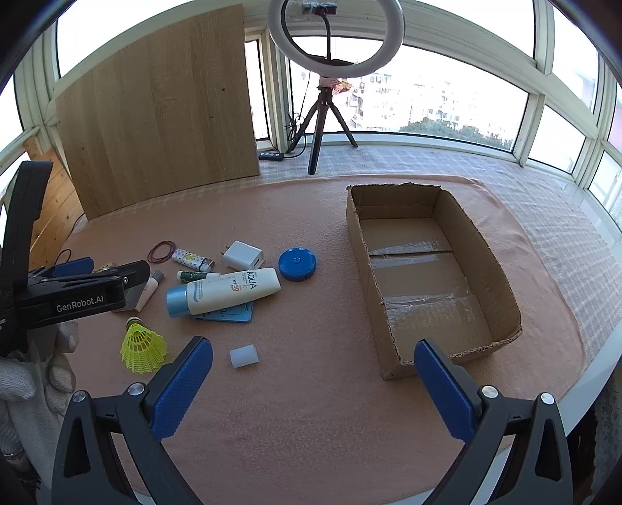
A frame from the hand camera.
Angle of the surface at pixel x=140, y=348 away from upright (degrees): 36
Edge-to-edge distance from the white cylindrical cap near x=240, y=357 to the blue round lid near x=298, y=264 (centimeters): 10
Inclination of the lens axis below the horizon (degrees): 48
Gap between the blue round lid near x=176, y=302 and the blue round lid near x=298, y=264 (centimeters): 12
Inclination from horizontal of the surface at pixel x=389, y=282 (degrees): 1
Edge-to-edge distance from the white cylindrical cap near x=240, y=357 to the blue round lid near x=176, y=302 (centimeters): 7
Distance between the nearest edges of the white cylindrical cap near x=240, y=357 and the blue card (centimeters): 4
